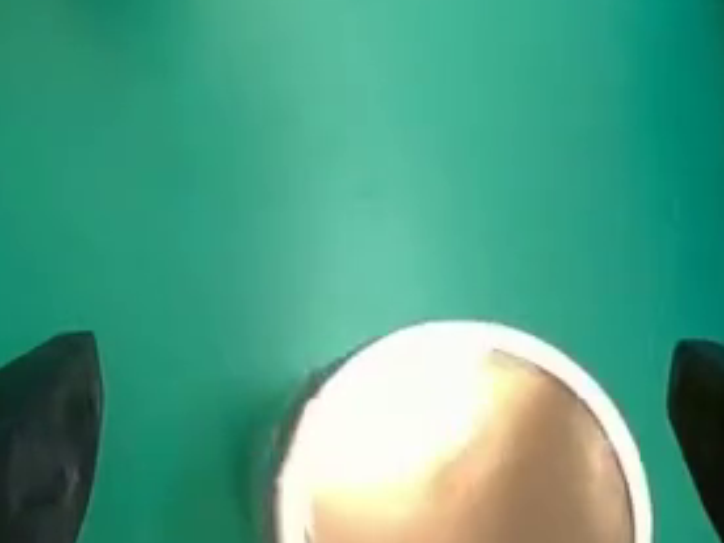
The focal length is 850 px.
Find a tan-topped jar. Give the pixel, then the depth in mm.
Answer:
(457, 504), 134 mm

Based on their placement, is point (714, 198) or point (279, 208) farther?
point (714, 198)

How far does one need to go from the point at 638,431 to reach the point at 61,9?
0.708 ft

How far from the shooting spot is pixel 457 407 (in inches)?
5.39

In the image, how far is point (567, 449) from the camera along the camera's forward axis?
137mm

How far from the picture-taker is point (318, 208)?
0.840 feet

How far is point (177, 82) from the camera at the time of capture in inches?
10.09

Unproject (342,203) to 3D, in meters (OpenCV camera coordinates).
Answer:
(-0.006, -0.021, 0.258)

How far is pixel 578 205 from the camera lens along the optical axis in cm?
27.2

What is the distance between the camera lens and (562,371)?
0.14m

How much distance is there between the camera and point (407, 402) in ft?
0.44

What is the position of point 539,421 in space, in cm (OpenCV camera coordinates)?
(2.8, 2.3, 13.8)

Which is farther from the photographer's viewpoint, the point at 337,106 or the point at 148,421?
the point at 337,106

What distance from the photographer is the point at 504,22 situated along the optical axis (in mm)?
282

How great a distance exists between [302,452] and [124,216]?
0.450 feet

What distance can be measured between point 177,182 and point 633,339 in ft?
0.48

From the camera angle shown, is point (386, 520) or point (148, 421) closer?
point (386, 520)

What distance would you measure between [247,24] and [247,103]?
0.03 metres
